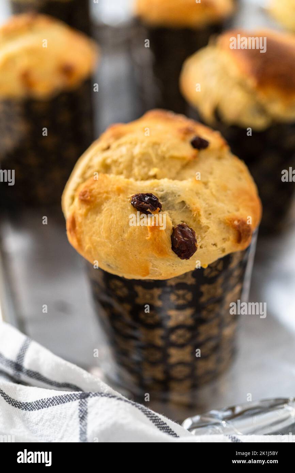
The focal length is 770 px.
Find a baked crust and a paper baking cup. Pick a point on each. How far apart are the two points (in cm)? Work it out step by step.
Baked crust: at (174, 188), depth ≈ 28.9 cm
Paper baking cup: at (170, 327), depth ≈ 30.6 cm
Difference across the image ≈ 5.5 cm
Depth difference = 30.6 - 28.9 = 1.7 cm
Straight-line distance = √(difference across the image² + depth difference²) = √(5.5² + 1.7²) = 5.8 cm
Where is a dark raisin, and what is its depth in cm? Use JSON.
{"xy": [184, 241], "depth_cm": 27.6}
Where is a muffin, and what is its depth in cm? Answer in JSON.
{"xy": [164, 251], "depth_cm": 27.8}
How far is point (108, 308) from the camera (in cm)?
31.4
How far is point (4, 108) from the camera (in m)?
0.388
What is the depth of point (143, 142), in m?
0.305
